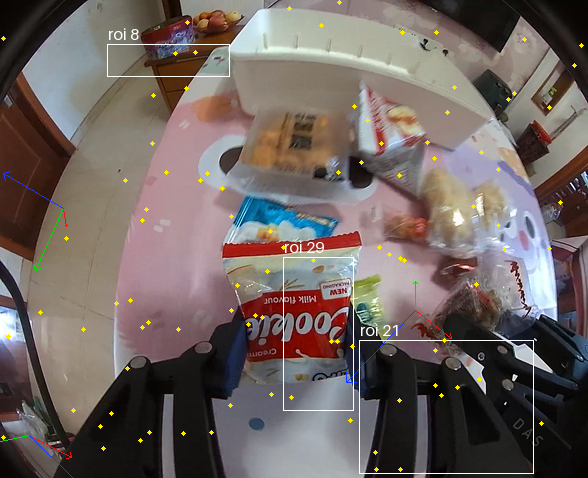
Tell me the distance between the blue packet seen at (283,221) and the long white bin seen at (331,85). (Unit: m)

Roughly 0.139 meters.

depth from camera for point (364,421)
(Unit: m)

Roughly 0.140 meters.

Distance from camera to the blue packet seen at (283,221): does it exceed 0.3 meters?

No.

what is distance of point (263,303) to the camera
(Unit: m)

Roughly 0.100 meters.

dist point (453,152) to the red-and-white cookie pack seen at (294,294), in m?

Roughly 0.302 meters.

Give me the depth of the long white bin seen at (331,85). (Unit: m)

Roughly 0.168 meters.

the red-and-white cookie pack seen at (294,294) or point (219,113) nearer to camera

The red-and-white cookie pack seen at (294,294).

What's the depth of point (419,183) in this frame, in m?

Roughly 0.183 meters.

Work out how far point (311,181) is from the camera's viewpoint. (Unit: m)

Roughly 0.157 meters.

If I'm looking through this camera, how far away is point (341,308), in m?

Roughly 0.099 meters.

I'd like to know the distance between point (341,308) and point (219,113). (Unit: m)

Roughly 0.248 meters.

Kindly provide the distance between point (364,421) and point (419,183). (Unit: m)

Roughly 0.217 meters.

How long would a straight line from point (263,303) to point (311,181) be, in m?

Roughly 0.097 meters.

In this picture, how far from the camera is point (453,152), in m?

Roughly 0.234 meters.

